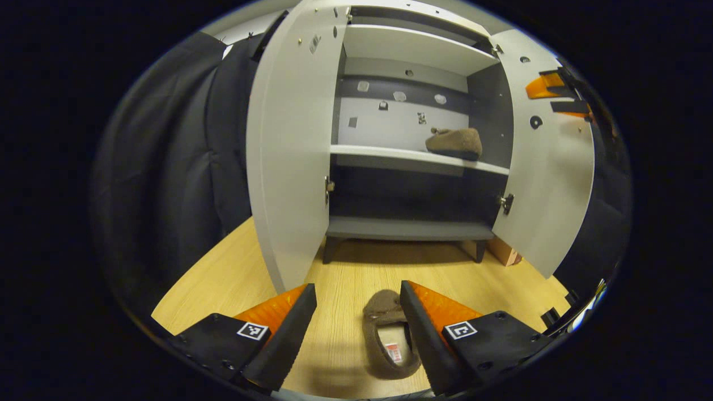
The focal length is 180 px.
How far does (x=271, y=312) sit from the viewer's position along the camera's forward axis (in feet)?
0.29

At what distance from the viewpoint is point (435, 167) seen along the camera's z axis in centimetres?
64.0

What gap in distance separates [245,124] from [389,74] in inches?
27.95

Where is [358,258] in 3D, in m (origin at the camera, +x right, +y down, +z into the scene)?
(0.005, 0.186, 0.488)

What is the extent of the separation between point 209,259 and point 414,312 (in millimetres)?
579

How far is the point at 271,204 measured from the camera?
150 millimetres

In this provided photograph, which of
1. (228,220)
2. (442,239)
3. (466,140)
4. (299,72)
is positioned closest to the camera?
(299,72)

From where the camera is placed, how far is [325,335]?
242 millimetres

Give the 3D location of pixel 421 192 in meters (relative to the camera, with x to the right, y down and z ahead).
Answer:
(0.254, -0.035, 0.678)

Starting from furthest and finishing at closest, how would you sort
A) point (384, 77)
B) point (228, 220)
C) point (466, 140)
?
point (228, 220) → point (384, 77) → point (466, 140)

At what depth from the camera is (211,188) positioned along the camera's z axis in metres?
0.72

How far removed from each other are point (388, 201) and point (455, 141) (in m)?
0.34

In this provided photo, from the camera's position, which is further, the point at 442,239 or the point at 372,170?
the point at 372,170

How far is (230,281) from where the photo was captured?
1.111ft

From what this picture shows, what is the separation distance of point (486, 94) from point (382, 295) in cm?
81.0

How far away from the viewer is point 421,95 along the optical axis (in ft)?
1.89

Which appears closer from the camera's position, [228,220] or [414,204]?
[414,204]

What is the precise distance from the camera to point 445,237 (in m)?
0.42

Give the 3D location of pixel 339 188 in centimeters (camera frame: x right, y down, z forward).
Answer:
(-6.4, -5.1, 66.6)

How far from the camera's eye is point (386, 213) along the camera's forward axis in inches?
21.35

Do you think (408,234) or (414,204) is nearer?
(408,234)

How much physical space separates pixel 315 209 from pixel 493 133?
0.62 m

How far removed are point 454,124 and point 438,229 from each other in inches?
19.96
